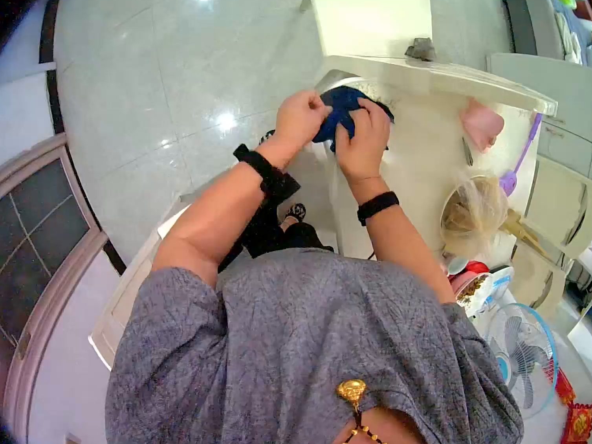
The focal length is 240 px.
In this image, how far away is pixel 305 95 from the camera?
35.6 centimetres

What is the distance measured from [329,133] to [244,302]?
0.304 m

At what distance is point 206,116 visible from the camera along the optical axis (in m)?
1.022

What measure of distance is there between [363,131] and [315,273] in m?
0.243

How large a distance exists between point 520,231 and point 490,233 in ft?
0.562

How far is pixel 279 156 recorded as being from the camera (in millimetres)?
334

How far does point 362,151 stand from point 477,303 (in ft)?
2.287

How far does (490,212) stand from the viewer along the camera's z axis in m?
0.398

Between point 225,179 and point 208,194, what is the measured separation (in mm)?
31

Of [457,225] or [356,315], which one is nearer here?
[356,315]

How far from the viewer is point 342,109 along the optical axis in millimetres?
376

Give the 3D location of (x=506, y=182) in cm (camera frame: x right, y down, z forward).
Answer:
(56.7, -12.1, 46.7)

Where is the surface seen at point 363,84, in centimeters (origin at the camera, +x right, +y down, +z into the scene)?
(11.5, -25.0, 37.3)

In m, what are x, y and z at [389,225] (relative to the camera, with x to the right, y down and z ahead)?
(0.141, 0.004, 0.346)

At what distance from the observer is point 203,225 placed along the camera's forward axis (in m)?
0.283

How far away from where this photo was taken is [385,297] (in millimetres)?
226

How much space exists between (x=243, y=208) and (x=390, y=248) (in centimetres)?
22.0

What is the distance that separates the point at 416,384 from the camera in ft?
0.488

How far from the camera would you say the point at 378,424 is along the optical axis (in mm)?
122
